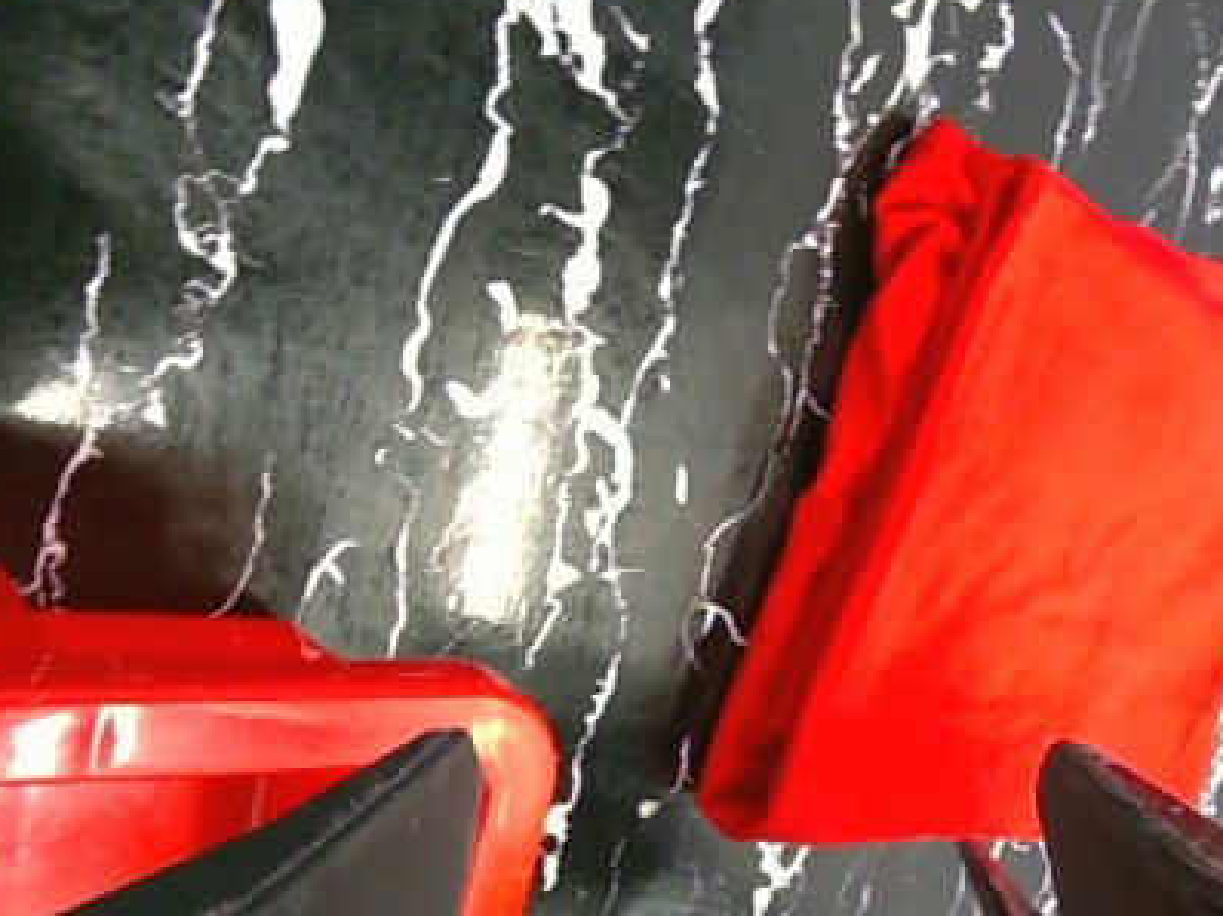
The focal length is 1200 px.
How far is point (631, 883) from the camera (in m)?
0.347
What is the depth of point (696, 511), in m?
0.312
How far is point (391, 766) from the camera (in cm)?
12.6
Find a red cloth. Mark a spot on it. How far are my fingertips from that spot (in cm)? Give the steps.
Where the fingertips would meet: at (757, 763), depth ≈ 14.9 cm
Red cloth: at (1086, 413), depth ≈ 36.2 cm
Ahead = object depth − fingertip depth = 36.2 − 14.9 = 21.3 cm
Right of the fingertips ≈ 9.7 cm
Down from the fingertips ≈ -7.8 cm
Distance = √(ahead² + right² + down²) = √(21.3² + 9.7² + (-7.8)²) = 24.7 cm
